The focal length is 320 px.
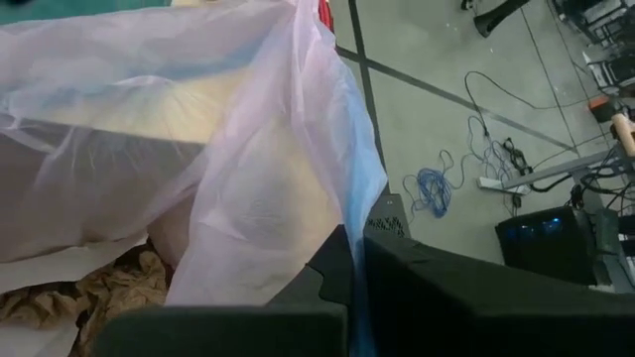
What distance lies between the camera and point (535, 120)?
343.5cm

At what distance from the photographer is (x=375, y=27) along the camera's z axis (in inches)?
89.86

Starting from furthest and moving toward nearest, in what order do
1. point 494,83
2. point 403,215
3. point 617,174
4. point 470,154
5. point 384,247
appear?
point 494,83, point 470,154, point 617,174, point 403,215, point 384,247

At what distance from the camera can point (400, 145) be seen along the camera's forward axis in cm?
200.4

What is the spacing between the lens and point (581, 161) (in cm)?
210.8

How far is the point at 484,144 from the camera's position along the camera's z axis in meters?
2.64

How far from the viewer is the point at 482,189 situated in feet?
7.86

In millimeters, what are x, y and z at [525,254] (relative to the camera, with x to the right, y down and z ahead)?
(1389, 493, 2139)

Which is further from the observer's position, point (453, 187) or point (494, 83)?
point (494, 83)

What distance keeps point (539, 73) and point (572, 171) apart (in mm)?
2428

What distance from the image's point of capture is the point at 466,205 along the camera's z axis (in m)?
2.21

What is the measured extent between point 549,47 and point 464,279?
5.68 metres

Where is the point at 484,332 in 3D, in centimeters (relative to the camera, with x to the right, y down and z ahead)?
(1.8, 1.6, 3.4)

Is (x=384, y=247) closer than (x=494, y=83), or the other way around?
(x=384, y=247)

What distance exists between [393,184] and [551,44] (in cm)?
433.9

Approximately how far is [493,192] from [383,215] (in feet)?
6.51

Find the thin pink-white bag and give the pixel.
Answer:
(248,198)

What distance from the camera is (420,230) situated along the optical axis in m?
1.85
